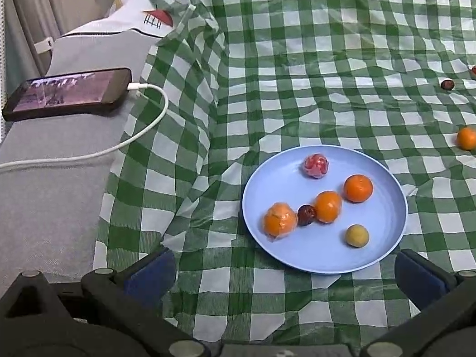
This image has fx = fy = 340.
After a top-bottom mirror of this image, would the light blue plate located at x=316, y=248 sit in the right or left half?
right
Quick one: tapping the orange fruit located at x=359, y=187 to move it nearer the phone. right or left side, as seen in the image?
right
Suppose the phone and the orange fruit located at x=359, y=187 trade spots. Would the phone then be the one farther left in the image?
no
